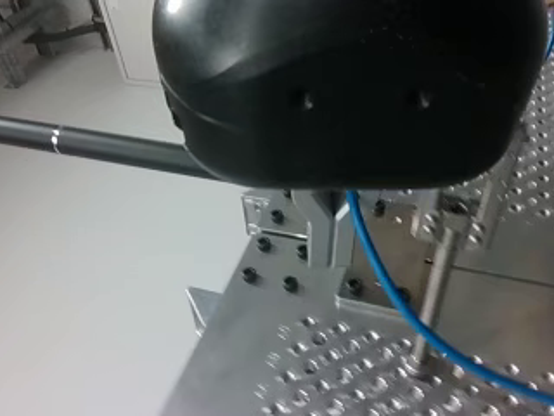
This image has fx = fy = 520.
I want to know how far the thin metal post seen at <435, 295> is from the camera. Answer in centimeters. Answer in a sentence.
The z-distance from the camera to the thin metal post seen at <435, 295> is 25.6cm.

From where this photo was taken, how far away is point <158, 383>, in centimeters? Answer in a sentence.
Looking through the camera, point <158, 383> is about 109.7cm away.

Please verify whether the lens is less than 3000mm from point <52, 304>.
Yes

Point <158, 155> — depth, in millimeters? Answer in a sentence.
The distance from the camera to point <158, 155> is 522mm.

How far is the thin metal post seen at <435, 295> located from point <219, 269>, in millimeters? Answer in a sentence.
In the real scene, the thin metal post seen at <435, 295> and point <219, 269> are separated by 1082mm, point to point.

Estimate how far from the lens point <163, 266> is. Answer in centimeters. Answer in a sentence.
The z-distance from the camera to point <163, 266> is 133.2cm.

